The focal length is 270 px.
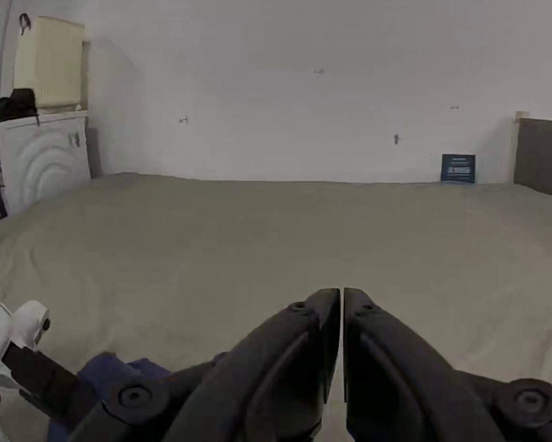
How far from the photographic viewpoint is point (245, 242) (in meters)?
0.609

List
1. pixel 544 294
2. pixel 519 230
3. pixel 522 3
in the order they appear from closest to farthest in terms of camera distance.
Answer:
pixel 544 294, pixel 519 230, pixel 522 3

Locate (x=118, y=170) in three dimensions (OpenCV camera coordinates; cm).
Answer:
(-89.6, -23.8, 136.8)

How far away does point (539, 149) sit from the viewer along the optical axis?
26.18 inches

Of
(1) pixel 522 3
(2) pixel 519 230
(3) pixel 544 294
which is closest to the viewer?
(3) pixel 544 294

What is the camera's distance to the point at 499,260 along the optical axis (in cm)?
41.2

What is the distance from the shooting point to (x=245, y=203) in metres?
0.864

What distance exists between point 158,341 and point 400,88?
114.8 centimetres

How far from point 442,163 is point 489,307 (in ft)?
2.957

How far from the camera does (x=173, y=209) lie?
0.815 meters

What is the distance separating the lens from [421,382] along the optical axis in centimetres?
5.1

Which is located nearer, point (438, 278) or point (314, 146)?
point (438, 278)

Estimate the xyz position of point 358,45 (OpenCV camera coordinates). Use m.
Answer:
(0.313, -0.716, 0.911)

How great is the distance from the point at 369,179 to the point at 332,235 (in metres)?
0.607

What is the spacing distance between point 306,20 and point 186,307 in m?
1.111

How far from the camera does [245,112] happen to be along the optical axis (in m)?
1.113

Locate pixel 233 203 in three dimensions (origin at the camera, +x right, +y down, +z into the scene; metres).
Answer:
(-0.138, -0.054, 0.870)

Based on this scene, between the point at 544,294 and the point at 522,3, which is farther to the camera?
the point at 522,3

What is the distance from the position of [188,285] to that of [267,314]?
15.7 centimetres

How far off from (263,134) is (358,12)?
0.673 meters

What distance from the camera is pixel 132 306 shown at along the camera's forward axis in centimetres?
40.3

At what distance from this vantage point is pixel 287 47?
974mm

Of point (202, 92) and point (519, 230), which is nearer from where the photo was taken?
point (519, 230)
